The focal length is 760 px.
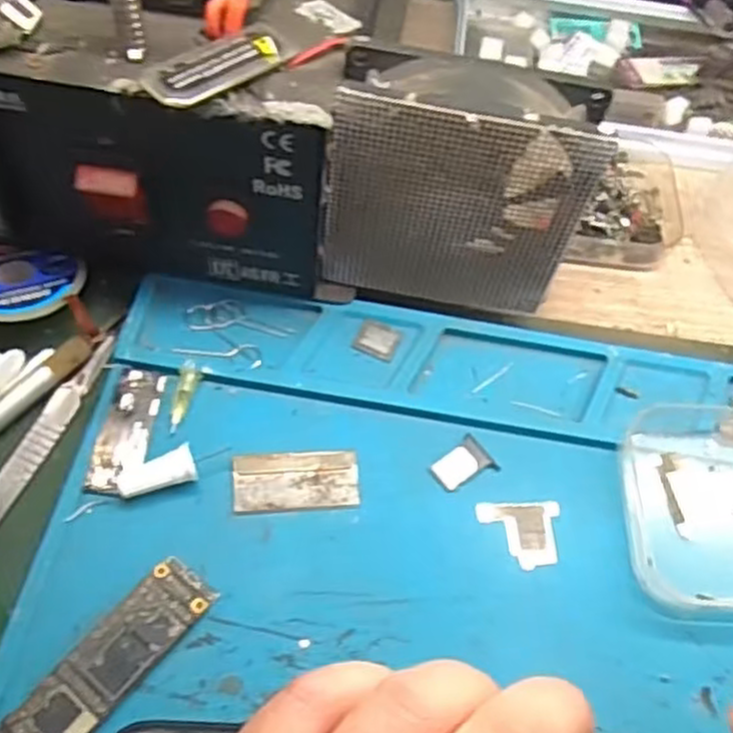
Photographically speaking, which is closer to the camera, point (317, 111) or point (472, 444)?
point (317, 111)

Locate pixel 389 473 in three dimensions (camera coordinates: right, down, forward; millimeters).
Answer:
(7, 34, 241)

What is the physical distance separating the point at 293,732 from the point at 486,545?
3.55 inches

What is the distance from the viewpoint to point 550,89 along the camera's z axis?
0.730 feet

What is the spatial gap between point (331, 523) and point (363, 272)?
0.090 metres

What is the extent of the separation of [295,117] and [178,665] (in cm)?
15.2

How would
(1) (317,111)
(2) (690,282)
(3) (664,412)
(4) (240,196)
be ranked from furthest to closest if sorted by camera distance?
(2) (690,282), (3) (664,412), (4) (240,196), (1) (317,111)

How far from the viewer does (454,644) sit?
21.4 cm

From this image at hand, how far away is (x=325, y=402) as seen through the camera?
9.98 inches

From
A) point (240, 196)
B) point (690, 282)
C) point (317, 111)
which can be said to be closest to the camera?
point (317, 111)

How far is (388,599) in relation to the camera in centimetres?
22.2

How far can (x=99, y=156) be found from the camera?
223 mm

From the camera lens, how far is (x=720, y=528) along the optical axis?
9.36 inches

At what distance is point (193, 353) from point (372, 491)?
0.077 m

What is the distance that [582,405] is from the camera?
25.9 centimetres

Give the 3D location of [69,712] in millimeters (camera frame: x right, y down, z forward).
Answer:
(-76, 89, 194)

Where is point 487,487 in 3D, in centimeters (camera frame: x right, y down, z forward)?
(3.8, 3.8, 24.1)

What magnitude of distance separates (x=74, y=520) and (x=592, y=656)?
0.156m

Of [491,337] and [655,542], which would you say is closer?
[655,542]

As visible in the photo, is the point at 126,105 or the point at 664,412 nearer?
the point at 126,105

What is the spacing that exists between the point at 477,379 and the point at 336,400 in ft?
0.166

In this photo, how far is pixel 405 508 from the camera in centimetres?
23.5

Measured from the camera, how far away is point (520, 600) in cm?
22.4
